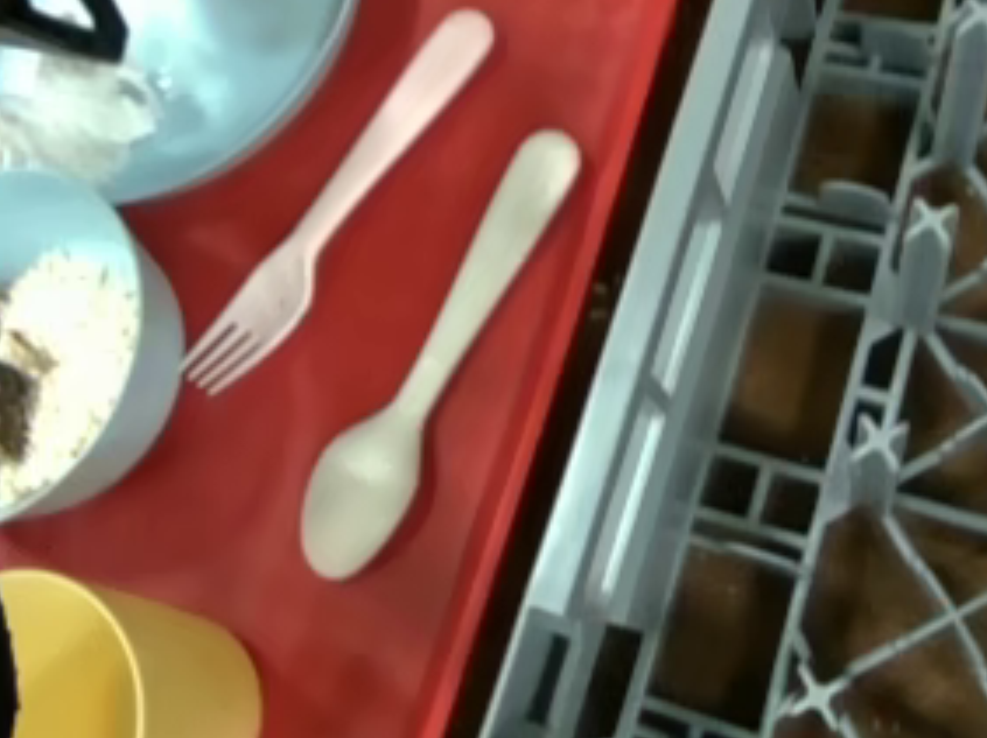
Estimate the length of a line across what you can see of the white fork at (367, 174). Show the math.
True size ≈ 15.7 cm
Opposite edges: (205, 389), (484, 21)
Apparent size = √((484 − 205)² + (389 − 21)²) = 462 px
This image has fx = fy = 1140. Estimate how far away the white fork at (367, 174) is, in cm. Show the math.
Distance = focal length × true size ÷ apparent size = 1140 × 15.7 ÷ 462 = 38.7 cm
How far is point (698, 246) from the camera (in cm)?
28.4
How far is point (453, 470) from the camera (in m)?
0.351
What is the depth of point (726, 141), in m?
0.286
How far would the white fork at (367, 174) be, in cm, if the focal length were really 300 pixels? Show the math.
Distance = focal length × true size ÷ apparent size = 300 × 15.7 ÷ 462 = 10.2 cm
